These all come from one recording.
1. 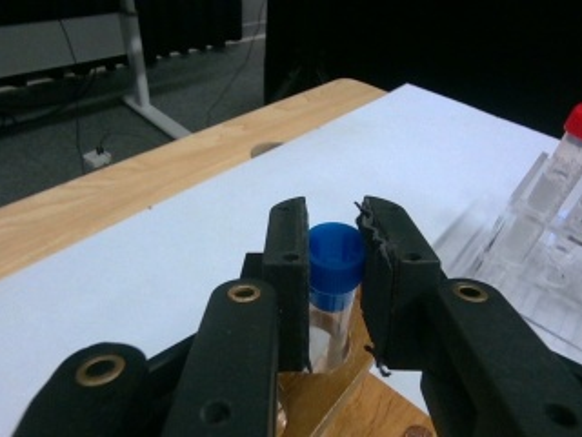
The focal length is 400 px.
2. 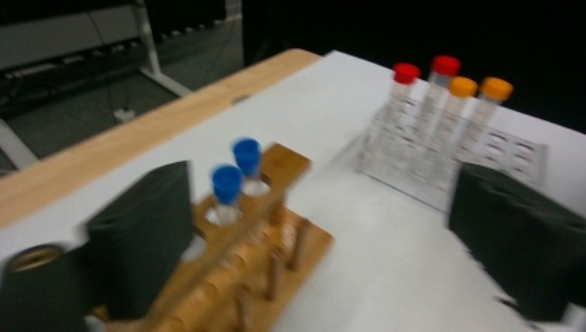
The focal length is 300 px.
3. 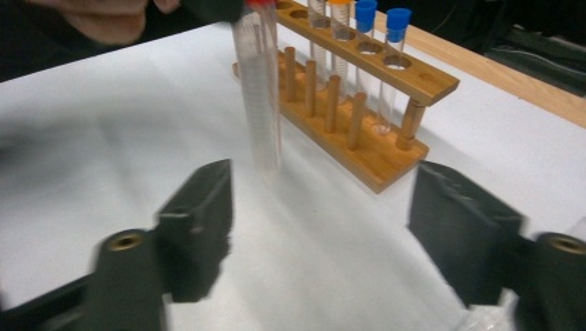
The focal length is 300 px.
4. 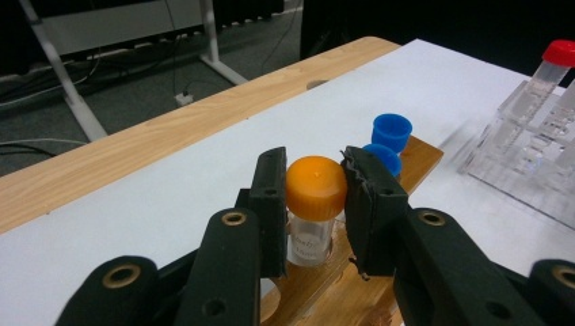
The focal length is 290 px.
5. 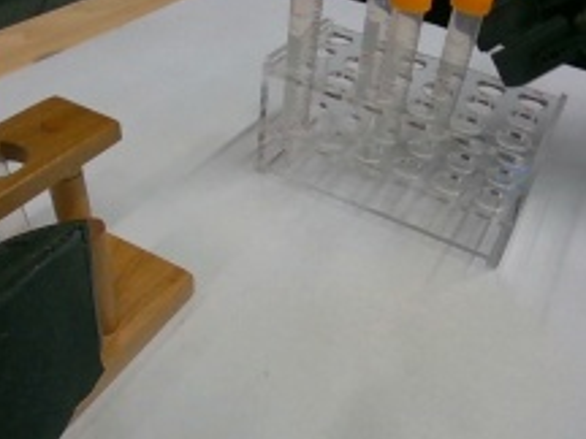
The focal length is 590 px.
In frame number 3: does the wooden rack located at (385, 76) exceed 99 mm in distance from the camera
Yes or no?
yes
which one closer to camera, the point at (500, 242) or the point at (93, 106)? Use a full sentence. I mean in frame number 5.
Of the point at (93, 106) and the point at (500, 242), the one nearer the lens is the point at (500, 242).
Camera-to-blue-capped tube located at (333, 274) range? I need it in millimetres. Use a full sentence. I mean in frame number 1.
In camera coordinates, the blue-capped tube located at (333, 274) has a depth of 86 mm.
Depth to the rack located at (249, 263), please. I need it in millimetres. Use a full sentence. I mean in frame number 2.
The z-distance from the camera to the rack located at (249, 263) is 235 mm.
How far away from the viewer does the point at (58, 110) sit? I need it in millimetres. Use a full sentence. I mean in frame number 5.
In camera coordinates, the point at (58, 110) has a depth of 242 mm.
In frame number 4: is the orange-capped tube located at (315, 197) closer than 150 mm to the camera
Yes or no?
yes
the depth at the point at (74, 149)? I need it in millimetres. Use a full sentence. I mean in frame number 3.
The camera sees the point at (74, 149) at a depth of 297 mm.
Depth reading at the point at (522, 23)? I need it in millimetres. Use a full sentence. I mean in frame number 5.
The depth of the point at (522, 23) is 337 mm.
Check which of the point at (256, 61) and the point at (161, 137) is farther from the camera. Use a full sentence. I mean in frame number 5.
In terms of distance to the camera, between the point at (256, 61) and the point at (161, 137) the larger belongs to the point at (256, 61).
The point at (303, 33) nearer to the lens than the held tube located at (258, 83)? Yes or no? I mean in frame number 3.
no
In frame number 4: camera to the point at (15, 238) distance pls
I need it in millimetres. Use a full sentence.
From the lens, the point at (15, 238) is about 213 mm away.
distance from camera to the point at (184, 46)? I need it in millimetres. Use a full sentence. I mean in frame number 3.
From the lens, the point at (184, 46) is about 434 mm away.
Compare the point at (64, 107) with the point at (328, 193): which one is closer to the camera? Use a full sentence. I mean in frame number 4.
Between the point at (328, 193) and the point at (64, 107), the nearer to the camera turns out to be the point at (328, 193).
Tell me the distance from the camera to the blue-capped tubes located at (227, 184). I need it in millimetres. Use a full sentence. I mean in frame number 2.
The estimated depth of the blue-capped tubes located at (227, 184) from the camera is 153 mm.
